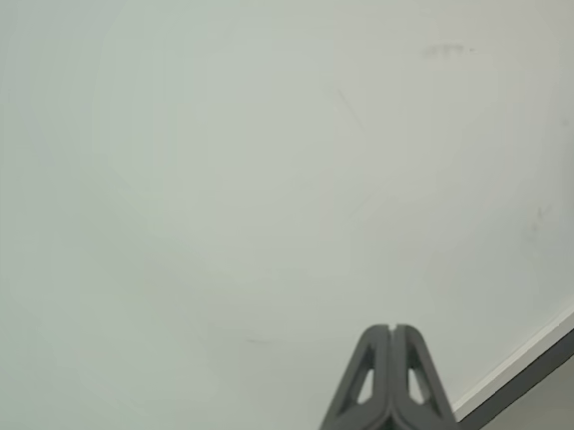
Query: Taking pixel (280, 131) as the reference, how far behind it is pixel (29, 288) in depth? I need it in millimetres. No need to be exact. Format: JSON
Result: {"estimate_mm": 115}
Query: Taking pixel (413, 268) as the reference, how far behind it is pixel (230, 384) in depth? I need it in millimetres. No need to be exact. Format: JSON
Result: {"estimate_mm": 102}
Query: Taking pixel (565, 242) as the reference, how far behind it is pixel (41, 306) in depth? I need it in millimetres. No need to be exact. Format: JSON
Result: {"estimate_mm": 123}
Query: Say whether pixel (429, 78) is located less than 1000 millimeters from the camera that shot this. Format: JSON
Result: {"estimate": true}
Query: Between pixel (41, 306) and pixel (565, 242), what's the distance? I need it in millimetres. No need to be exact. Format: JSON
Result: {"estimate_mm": 687}
